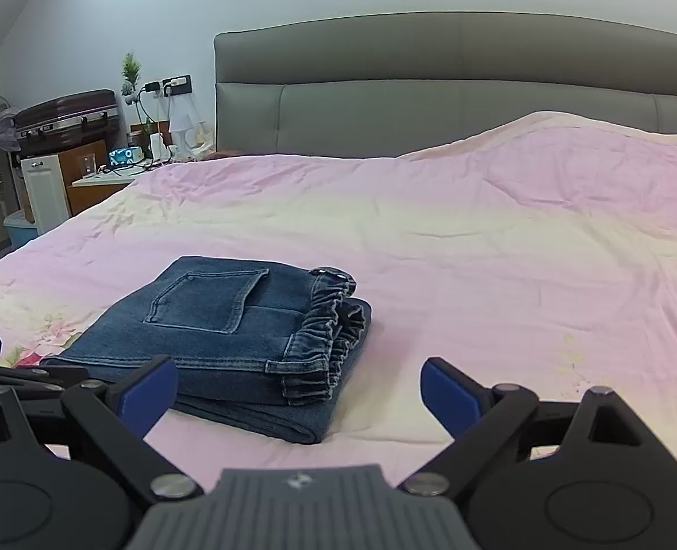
**Question:** the spot at <147, 14> or the spot at <308, 222> nearer to camera
**Answer:** the spot at <308, 222>

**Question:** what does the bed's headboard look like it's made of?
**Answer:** padded leather or faux leather

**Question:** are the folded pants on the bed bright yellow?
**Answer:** no, they're dark blue

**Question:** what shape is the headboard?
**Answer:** it's a long, wide rectangle with a gently curved top edge.

**Question:** Work out how far the pants located at <232, 333> is from the camera's viewpoint.
**Answer:** About 18.1 inches.

